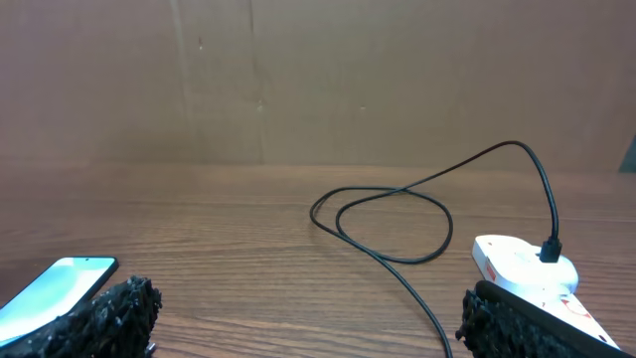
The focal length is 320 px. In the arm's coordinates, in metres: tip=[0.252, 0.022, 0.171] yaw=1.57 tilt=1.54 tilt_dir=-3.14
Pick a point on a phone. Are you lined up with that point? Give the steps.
Phone: pixel (70, 282)
Where the gripper would land if lowered vertically: below the picture
Error right in the picture ≈ -0.269 m
Error up in the picture ≈ 0.187 m
Picture right, in the arm's axes = (cos(yaw), sin(yaw)) = (cos(1.57), sin(1.57)) = (0.001, 1.000)
Picture up, in the arm's axes = (-sin(yaw), cos(yaw)) = (-1.000, 0.001)
Move = error right × picture right + error up × picture up = -0.269 × (0.001, 1.000) + 0.187 × (-1.000, 0.001) = (-0.187, -0.269) m
Goal = tip + move = (0.252, 0.022) + (-0.187, -0.269) = (0.065, -0.247) m
Distance to move = √((-0.187)² + (-0.269)²) = 0.328 m
Lined up (within 0.02 m)? 0.328 ≥ 0.02, so no
